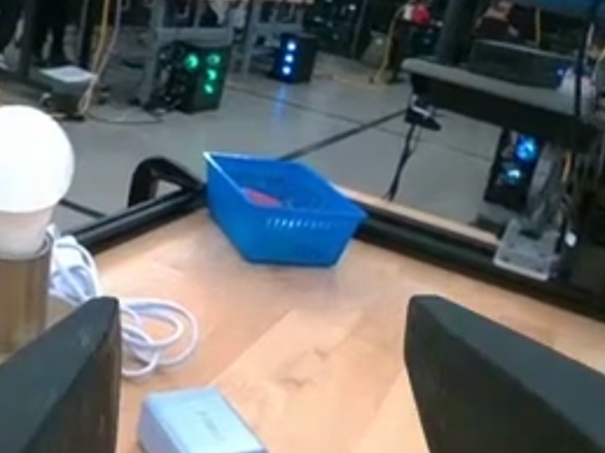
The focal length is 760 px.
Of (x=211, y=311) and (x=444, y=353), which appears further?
(x=211, y=311)

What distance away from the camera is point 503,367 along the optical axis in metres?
0.085

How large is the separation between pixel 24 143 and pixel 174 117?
12.830 feet

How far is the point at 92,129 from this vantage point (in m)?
3.650

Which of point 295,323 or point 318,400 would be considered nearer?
point 318,400

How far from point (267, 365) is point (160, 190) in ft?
1.043

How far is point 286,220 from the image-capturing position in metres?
0.653

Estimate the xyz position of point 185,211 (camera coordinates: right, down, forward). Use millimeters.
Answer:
(-118, -15, 746)

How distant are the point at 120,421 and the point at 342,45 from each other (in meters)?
5.312

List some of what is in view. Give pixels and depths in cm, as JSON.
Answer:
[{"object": "light blue block", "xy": [206, 447], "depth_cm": 36.4}]

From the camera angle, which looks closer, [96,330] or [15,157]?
[96,330]

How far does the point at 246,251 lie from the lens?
663mm

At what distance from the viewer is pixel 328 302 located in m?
0.629

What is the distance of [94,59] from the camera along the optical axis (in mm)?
4088

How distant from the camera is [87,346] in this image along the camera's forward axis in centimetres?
8.5

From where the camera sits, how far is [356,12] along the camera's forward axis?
5.421 m

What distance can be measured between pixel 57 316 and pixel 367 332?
0.250 metres

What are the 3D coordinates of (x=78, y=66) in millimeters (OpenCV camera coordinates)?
(-1277, -907, 4128)
